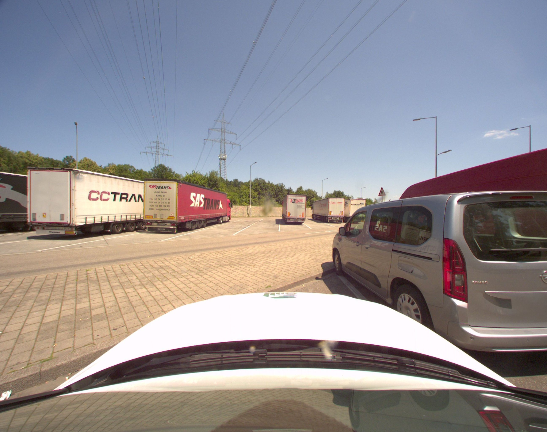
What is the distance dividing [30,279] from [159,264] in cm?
238

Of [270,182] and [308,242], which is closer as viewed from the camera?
[308,242]

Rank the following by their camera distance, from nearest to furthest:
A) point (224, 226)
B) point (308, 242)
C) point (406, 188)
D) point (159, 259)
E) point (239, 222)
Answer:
1. point (159, 259)
2. point (406, 188)
3. point (308, 242)
4. point (224, 226)
5. point (239, 222)

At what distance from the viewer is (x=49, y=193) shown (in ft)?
37.7

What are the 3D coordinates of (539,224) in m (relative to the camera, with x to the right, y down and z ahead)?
(2.73, 0.11, 2.13)

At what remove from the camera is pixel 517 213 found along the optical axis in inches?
81.3

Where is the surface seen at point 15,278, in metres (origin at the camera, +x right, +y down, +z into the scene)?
(-5.55, 1.33, 4.35)

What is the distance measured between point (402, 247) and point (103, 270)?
6417mm

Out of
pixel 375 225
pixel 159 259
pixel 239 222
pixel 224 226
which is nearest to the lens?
pixel 375 225

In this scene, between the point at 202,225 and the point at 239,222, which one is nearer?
the point at 202,225

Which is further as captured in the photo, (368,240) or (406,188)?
(406,188)

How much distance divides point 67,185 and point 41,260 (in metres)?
6.64

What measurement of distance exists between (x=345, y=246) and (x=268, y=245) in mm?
4809

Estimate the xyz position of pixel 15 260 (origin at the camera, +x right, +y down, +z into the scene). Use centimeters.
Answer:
(-903, 156, 706)

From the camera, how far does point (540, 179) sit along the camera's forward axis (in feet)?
10.3

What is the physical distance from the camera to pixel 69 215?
36.7 feet

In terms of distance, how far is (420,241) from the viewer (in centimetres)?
233

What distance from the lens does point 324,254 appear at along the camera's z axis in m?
7.39

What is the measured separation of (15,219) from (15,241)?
4492 millimetres

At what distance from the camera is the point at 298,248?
8.42m

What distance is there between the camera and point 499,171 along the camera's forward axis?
376 centimetres

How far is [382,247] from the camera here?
303 cm

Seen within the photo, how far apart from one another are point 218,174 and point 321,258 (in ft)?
149
